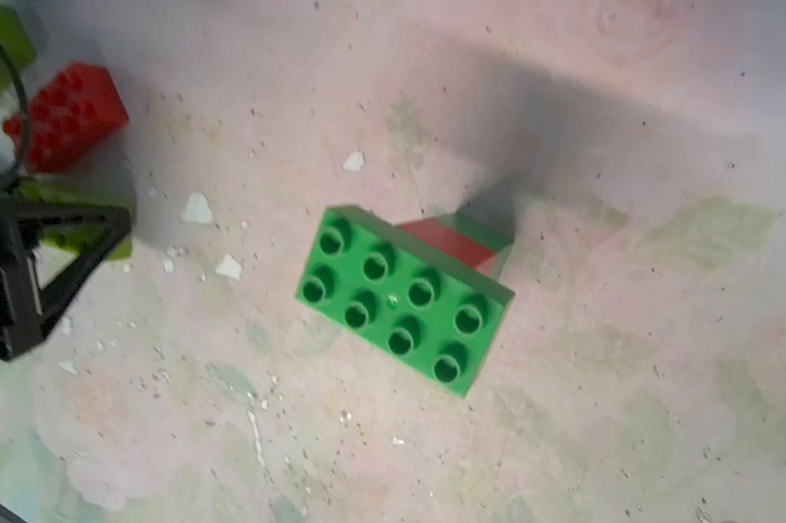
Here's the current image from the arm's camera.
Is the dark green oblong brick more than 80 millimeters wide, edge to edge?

no

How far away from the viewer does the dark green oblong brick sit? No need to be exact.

~162 millimeters

